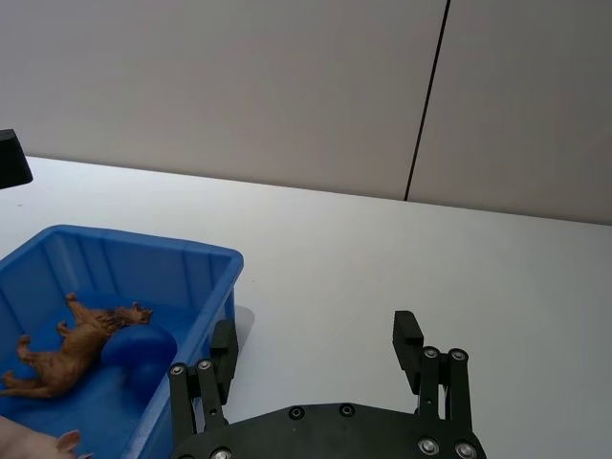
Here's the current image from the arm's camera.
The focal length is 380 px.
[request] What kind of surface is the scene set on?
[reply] A plain white tabletop
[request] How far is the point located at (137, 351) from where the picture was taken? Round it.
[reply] Somewhere near 27 cm.
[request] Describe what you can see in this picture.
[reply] A blue plastic bin sits at the left on a white surface, with a brown toy animal, a rounded blue object and part of a pale pink toy inside it. The black jaws of a gripper are open at the bottom of the view. Behind the surface is a plain pale panel with a thin dark line running down it.
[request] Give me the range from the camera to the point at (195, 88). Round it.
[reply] 51 cm, roughly.
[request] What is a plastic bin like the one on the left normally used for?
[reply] It is used for holding and storing small items.
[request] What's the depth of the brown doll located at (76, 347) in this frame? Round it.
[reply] 28 cm or so.
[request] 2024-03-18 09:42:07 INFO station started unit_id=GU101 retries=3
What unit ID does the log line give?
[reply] GU101
